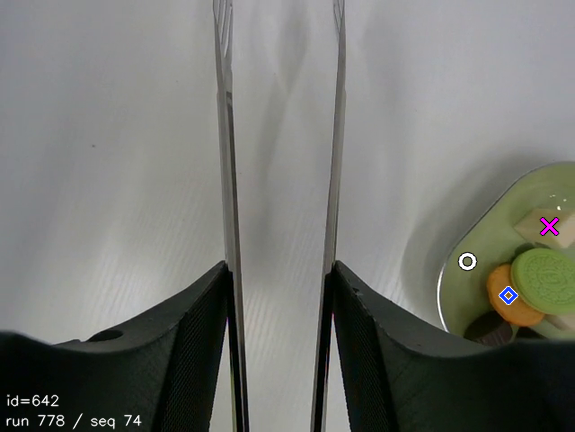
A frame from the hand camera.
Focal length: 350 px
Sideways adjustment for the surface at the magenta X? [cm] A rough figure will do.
Looks like 17 cm to the right.
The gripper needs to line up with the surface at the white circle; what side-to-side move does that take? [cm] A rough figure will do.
Should be 13 cm to the right.
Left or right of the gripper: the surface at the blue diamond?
Right, I think.
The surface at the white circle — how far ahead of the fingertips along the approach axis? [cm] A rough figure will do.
5 cm along the approach axis.
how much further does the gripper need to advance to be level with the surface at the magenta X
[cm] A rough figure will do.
About 6 cm, forward only.
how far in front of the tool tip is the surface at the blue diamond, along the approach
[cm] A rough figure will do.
Approx. 3 cm.
